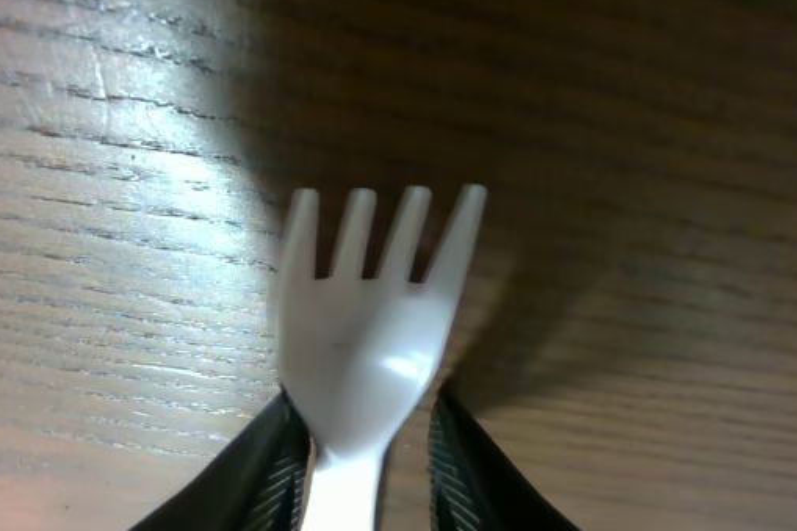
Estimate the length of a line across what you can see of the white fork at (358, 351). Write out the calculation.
Physical span ≈ 2.7 cm
Opposite edges: (278, 335), (437, 367)
Span in the image = √((437 − 278)² + (367 − 335)²) = 162 px
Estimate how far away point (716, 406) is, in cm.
9.5
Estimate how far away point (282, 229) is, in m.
0.069
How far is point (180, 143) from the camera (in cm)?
6.1
